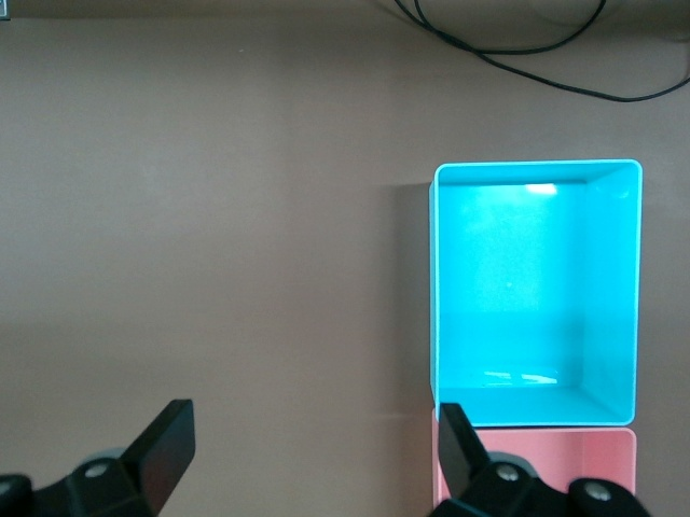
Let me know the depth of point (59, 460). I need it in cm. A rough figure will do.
64 cm.
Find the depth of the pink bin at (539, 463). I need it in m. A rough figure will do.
0.61 m.
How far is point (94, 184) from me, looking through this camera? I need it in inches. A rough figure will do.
24 in.
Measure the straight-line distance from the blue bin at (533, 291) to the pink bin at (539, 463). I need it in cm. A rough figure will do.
25 cm.
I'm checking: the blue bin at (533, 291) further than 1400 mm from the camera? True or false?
False.
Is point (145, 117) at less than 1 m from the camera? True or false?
True.
